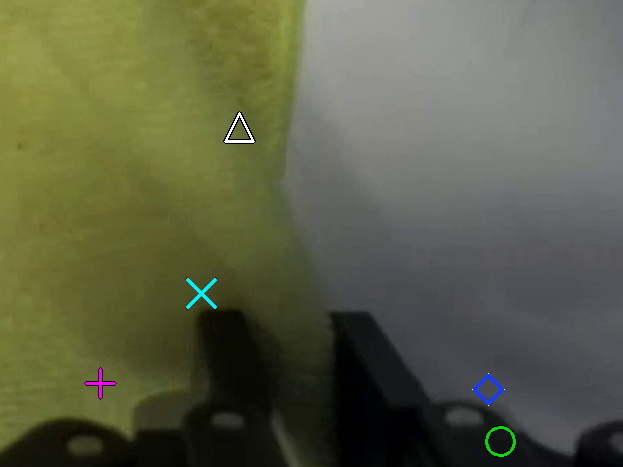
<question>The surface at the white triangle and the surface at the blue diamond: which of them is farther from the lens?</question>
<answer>The surface at the blue diamond.</answer>
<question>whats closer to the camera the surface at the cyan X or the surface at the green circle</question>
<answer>The surface at the green circle.</answer>
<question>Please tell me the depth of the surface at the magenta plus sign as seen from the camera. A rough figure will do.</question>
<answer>0.17 m.</answer>
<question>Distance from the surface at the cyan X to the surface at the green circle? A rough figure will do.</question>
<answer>0.06 m.</answer>
